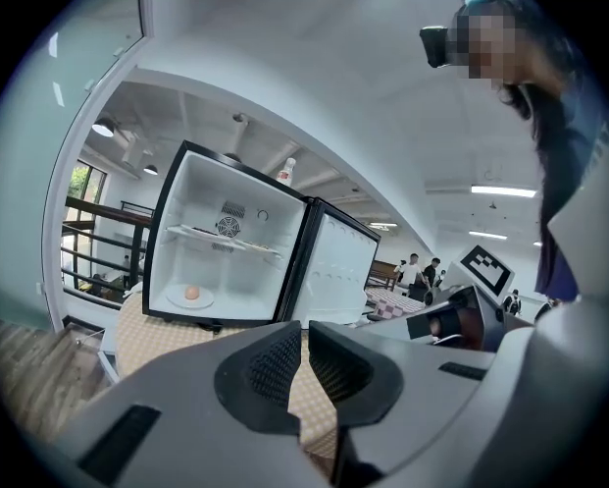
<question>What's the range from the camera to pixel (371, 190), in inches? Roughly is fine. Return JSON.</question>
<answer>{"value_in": 82}</answer>
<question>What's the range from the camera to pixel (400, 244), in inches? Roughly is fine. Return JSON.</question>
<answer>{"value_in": 191}</answer>
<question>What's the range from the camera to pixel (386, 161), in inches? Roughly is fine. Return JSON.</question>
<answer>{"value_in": 83}</answer>
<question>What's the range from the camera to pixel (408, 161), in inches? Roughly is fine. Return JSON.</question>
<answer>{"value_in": 100}</answer>
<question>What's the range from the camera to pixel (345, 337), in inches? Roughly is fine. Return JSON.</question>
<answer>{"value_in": 3}</answer>
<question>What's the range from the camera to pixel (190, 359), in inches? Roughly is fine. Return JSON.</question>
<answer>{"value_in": 2}</answer>
